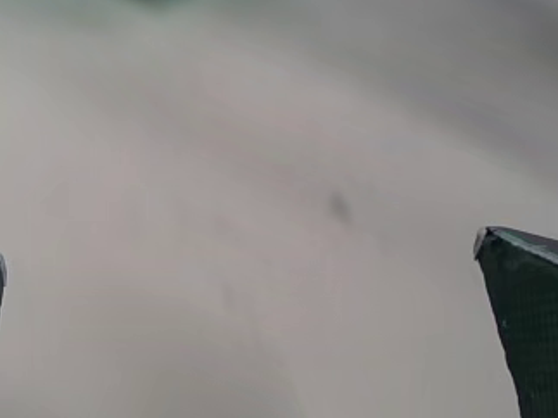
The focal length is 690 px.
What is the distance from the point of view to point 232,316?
0.530ft

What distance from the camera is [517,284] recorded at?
94 mm

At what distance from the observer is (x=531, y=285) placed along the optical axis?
0.091 m

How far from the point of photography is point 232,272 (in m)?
0.175

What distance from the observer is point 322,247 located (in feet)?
0.625

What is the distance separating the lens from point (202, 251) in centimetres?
17.8

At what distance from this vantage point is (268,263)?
7.12 inches

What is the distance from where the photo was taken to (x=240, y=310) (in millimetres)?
164

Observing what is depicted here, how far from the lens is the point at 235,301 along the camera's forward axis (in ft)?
0.545
